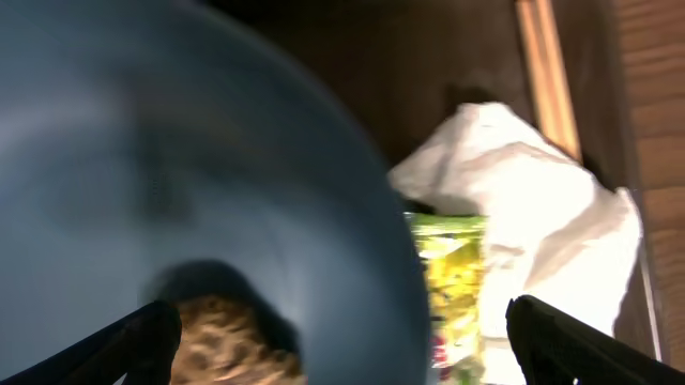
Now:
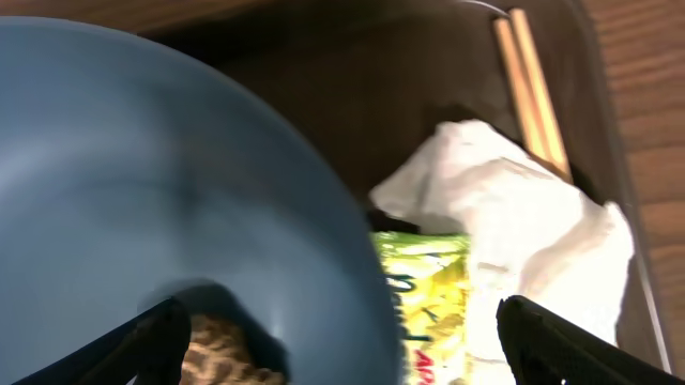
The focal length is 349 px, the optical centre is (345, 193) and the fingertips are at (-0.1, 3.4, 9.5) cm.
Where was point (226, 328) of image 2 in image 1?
[239, 310]
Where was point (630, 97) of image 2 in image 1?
[642, 85]
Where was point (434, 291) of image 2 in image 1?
[447, 271]
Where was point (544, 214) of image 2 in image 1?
[558, 197]
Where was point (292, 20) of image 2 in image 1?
out of view
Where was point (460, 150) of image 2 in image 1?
[479, 132]
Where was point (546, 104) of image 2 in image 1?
[563, 88]
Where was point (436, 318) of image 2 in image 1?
[449, 298]
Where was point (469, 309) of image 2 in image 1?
[482, 290]
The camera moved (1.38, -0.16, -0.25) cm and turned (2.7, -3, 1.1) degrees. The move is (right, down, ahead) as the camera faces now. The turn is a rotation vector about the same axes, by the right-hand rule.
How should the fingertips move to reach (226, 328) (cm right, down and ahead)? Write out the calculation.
Same point in image 1: (239, 310)
Lens distortion: small
Without the rotation = (239, 310) rotated by (-2.7, 3, -1.1) degrees = (259, 329)
Parallax in x = 259 - 226 = 33 px
Pixels from centre = 259 - 345 = -86 px
Depth = (focal length * move right - pixels from centre * move ahead) / parallax = (349 * 1.38 - (-86) * (-0.25)) / 33 = (481.62 - 21.5) / 33 = 460.12 / 33 = 13.9 cm
Right of the camera = (x - centre x) * depth / focal length = (226 - 345) * 13.9 / 349 = -4.7 cm
Down from the camera = (y - centre y) * depth / focal length = (328 - 193) * 13.9 / 349 = 5.4 cm
Offset = (right, down, depth) - fingertips = (-4.7, 5.4, 13.9) - (-0.1, 3.4, 9.5) = (-4.6, 2.0, 4.4) cm
Would the fingertips close on that exact spot? no
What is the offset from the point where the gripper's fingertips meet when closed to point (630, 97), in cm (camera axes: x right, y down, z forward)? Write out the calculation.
Same point in image 1: (642, 85)
Lens distortion: small
Without the rotation = (642, 85) rotated by (-2.7, 3, -1.1) degrees = (668, 92)
Parallax in x = 668 - 630 = 38 px
Pixels from centre = 668 - 345 = 323 px
Depth = (focal length * move right - pixels from centre * move ahead) / parallax = (349 * 1.38 - 323 * (-0.25)) / 38 = (481.62 - (-80.75)) / 38 = 562.37 / 38 = 14.8 cm
Right of the camera ~ 12.3 cm
Down from the camera ~ -4.1 cm
Offset = (right, down, depth) - fingertips = (12.3, -4.1, 14.8) - (-0.1, 3.4, 9.5) = (12.4, -7.5, 5.3) cm
Would the fingertips close on that exact spot? no
